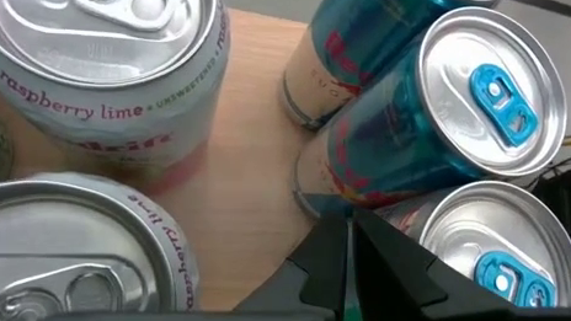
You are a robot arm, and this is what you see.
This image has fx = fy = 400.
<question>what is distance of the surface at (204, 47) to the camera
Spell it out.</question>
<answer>eleven centimetres</answer>
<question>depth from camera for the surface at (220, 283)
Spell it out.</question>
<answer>twenty centimetres</answer>
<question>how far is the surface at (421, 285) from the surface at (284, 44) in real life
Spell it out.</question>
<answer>twenty-one centimetres</answer>
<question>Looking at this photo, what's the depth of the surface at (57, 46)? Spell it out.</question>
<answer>nine centimetres</answer>
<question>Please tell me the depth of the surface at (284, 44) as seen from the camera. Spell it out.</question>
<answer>twenty-five centimetres</answer>
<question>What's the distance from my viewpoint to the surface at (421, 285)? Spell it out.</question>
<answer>six centimetres</answer>
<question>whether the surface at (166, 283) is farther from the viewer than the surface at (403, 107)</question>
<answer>nope</answer>
